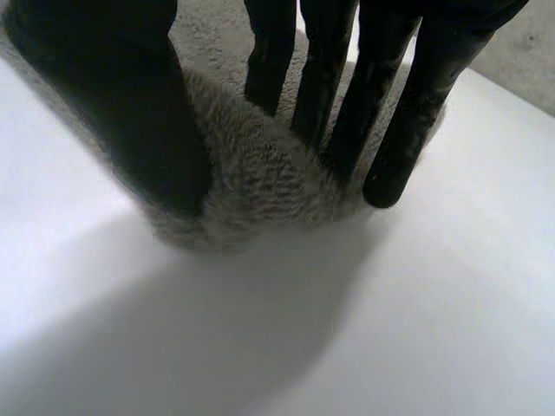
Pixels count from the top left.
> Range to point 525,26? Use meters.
0.538
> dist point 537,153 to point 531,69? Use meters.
0.211
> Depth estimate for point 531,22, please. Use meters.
0.532
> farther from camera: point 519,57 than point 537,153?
yes
